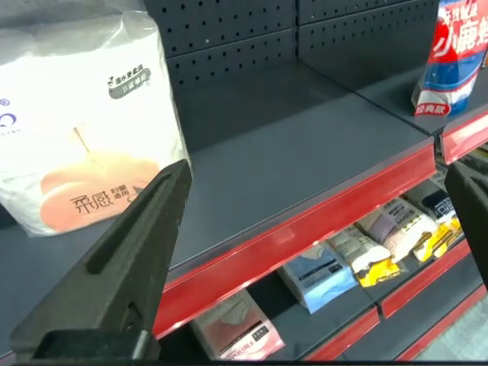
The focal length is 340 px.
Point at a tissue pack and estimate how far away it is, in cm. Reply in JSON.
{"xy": [317, 276], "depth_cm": 69.0}
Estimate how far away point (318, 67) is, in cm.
56.8
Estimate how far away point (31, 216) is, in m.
0.290
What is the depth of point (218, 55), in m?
0.526
